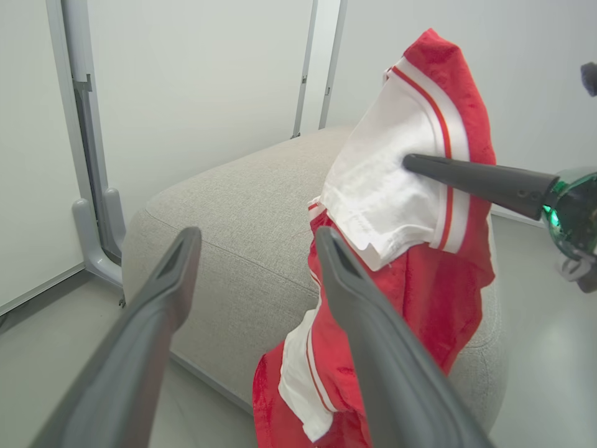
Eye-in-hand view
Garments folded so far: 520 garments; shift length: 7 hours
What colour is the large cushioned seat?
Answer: The cushioned seat is a light beige-grey.
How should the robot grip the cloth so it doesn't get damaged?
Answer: Pinch it gently, without yanking.
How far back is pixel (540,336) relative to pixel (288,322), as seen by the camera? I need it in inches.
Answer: 19.3 inches
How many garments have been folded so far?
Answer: 520 garments
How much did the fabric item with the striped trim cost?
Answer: I can't tell its price from the photo.
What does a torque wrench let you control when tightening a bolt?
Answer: How much turning force is applied
